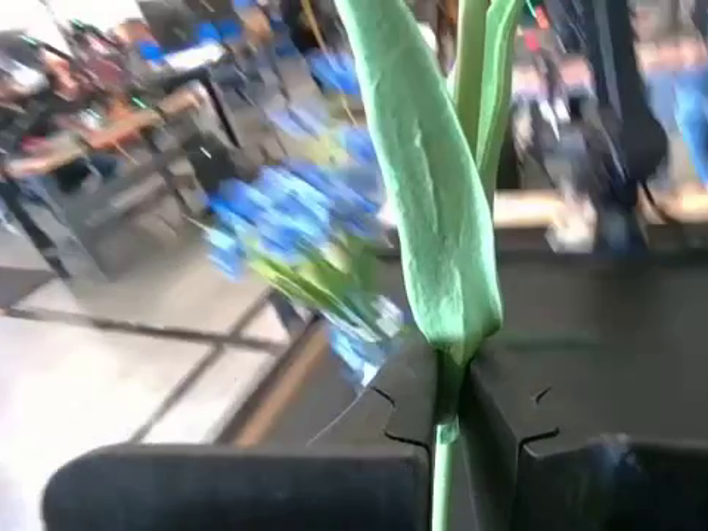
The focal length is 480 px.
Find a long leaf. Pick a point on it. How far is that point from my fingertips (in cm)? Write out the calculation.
Where the fingertips would meet: pixel (447, 353), depth ≈ 11.0 cm
Long leaf: pixel (431, 174), depth ≈ 8.7 cm
Ahead = object depth − fingertip depth = 8.7 − 11.0 = -2.3 cm
Right of the fingertips ≈ -0.5 cm
Down from the fingertips ≈ -3.6 cm
Distance = √(ahead² + right² + down²) = √((-2.3)² + (-0.5)² + (-3.6)²) = 4.3 cm
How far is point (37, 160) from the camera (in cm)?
303.6
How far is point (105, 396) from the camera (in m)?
2.24
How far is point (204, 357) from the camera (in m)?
2.30
